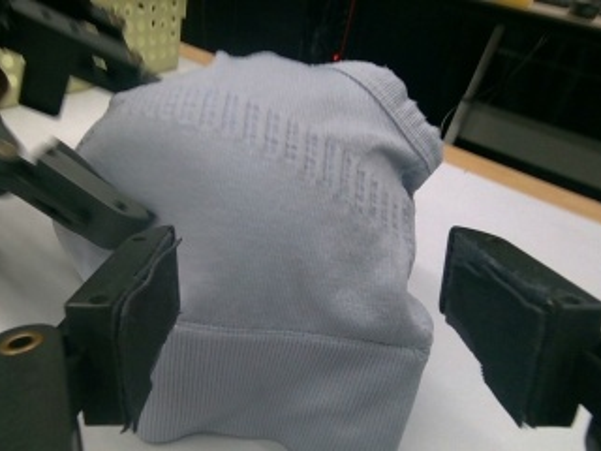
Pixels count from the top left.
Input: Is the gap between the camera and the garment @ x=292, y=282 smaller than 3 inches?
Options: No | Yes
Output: No
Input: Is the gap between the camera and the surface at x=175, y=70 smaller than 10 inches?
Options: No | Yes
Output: No
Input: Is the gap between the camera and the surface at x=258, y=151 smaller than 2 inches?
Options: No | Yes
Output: No
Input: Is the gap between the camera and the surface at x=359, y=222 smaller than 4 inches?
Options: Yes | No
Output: No
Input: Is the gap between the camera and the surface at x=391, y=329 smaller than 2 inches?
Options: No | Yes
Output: No
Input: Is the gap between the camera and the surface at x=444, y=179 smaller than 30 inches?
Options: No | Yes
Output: Yes
